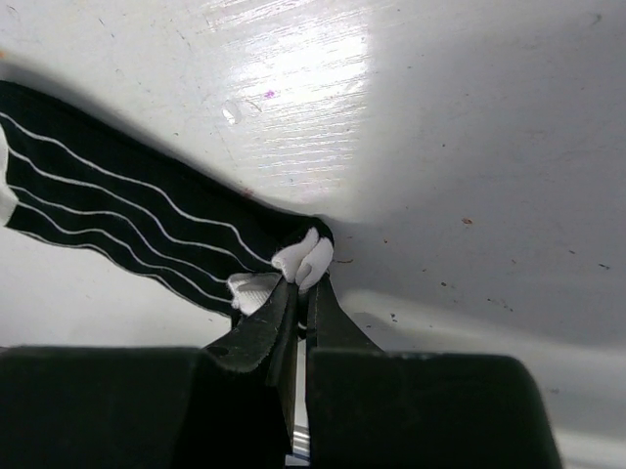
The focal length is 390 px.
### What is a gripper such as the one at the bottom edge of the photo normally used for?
Grasping and holding objects

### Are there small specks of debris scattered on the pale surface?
Yes, there are

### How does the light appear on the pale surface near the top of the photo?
As a bright, glossy reflection

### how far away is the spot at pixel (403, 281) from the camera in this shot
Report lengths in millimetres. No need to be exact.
143

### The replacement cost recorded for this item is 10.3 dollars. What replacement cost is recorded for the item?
The recorded replacement cost is 10.3 dollars.

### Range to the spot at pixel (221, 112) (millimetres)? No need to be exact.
114

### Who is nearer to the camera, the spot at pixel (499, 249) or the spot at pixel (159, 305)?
spot at pixel (499, 249)

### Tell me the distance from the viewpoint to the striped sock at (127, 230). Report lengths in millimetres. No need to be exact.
159

